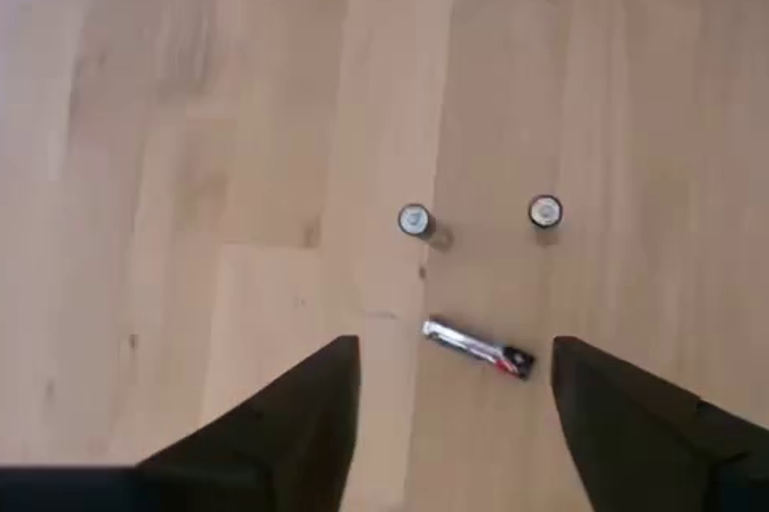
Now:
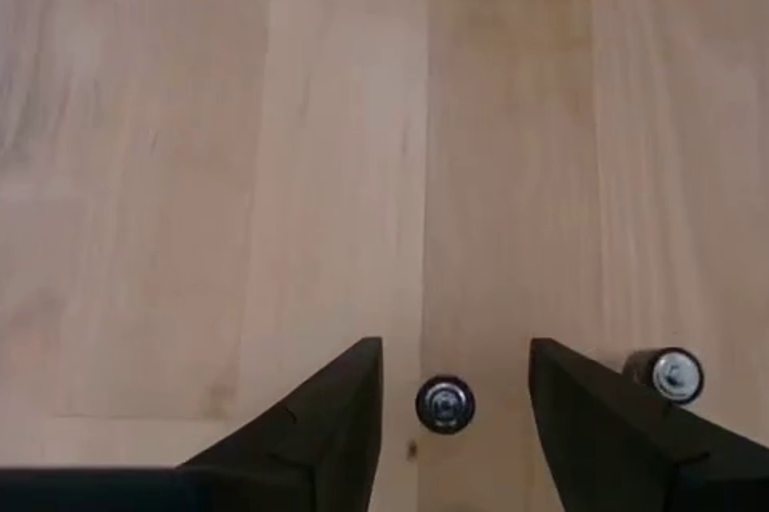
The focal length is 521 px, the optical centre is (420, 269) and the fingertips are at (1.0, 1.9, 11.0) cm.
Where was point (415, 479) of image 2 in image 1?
[423, 291]
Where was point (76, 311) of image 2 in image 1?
[233, 182]
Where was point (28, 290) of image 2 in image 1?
[207, 171]
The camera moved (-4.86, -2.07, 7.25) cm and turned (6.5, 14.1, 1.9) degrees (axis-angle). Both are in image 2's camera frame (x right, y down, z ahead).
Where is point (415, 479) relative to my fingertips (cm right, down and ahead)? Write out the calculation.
Same point in image 1: (423, 291)
Lens distortion: small
Corrected for the turn = (423, 291) rotated by (-6.5, -14.1, -1.9) degrees = (293, 355)
Shift in y = 355 - 479 = -124 px
Pixels from centre = 355 - 269 = 86 px
Depth = (focal length * move down - pixels from centre * move ahead) / shift = (521 * (-2.07) - 86 * 7.25) / (-124) = (-1078.47 - 623.5) / (-124) = -1701.97 / (-124) = 13.7 cm
Right of the camera = (x - centre x) * depth / focal length = (415 - 420) * 13.7 / 521 = -0.1 cm
Down from the camera = (y - centre y) * depth / focal length = (479 - 269) * 13.7 / 521 = 5.5 cm
Offset = (right, down, depth) - fingertips = (-0.1, 5.5, 13.7) - (1.0, 1.9, 11.0) = (-1.1, 3.6, 2.7) cm
Between the fingers? no
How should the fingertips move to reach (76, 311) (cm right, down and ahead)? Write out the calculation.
Same point in image 1: (233, 182)
Lens distortion: small
Corrected for the turn = (233, 182) rotated by (-6.5, -14.1, -1.9) degrees = (72, 244)
Shift in y = 244 - 311 = -67 px
Pixels from centre = 244 - 269 = -25 px
Depth = (focal length * move down - pixels from centre * move ahead) / shift = (521 * (-2.07) - (-25) * 7.25) / (-67) = (-1078.47 - (-181.25)) / (-67) = -897.22 / (-67) = 13.4 cm
Right of the camera ≈ -9.0 cm
Down from the camera ≈ 1.1 cm
Offset = (right, down, depth) - fingertips = (-9.0, 1.1, 13.4) - (1.0, 1.9, 11.0) = (-10.0, -0.8, 2.4) cm
Between the fingers? no
